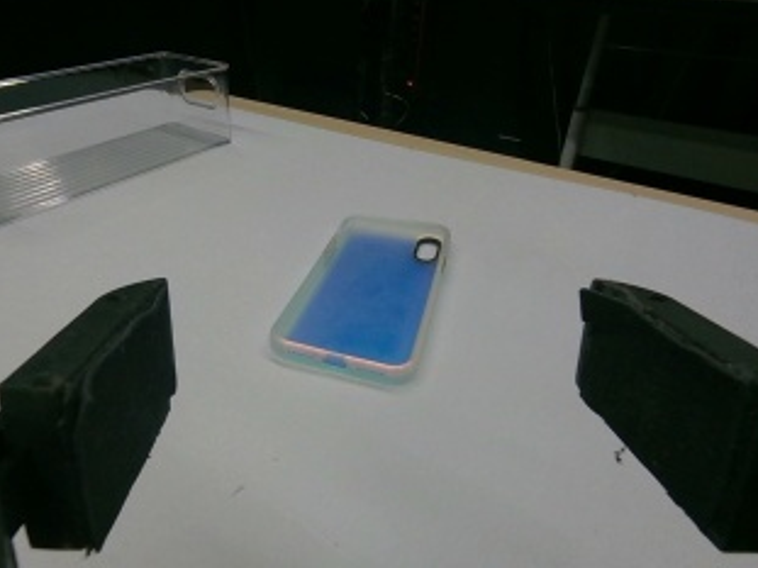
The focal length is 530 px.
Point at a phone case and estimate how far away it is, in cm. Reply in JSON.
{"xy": [352, 327], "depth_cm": 28.0}
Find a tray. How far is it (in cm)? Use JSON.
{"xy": [20, 142], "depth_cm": 36.8}
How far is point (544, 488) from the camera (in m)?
0.201
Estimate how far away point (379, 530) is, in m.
0.186
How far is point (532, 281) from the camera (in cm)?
32.2
